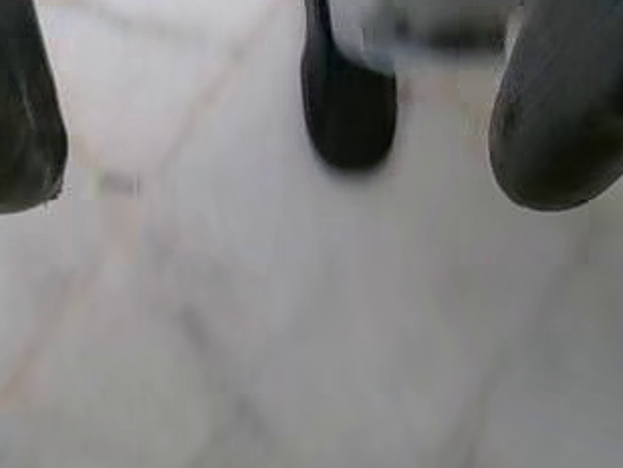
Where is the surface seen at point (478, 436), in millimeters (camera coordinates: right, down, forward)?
(133, 162, 645)

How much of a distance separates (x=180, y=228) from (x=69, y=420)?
0.173m

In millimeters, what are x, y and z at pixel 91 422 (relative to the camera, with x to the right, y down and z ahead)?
(-172, 147, 614)

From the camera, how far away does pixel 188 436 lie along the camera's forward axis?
0.621 meters

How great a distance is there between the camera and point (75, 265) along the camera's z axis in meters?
0.617

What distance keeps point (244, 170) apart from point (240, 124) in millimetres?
36

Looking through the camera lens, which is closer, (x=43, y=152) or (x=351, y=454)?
(x=43, y=152)

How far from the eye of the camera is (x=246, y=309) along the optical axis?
62.7 centimetres

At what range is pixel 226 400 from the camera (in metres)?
0.624

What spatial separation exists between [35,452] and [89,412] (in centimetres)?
5.3

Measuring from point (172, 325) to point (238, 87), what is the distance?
0.194 m

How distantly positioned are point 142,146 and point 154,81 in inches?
2.02

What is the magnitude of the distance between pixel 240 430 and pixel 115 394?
10.2 cm

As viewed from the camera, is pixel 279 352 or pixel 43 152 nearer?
pixel 43 152

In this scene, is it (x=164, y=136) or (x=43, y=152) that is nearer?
(x=43, y=152)

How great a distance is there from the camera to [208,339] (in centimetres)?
62.5

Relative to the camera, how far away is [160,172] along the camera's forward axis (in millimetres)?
624

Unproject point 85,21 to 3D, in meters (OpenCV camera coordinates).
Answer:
(-0.177, -0.167, 0.619)

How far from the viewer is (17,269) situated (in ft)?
2.011

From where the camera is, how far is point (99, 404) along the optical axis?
0.615 m

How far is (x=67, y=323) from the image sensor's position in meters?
0.615
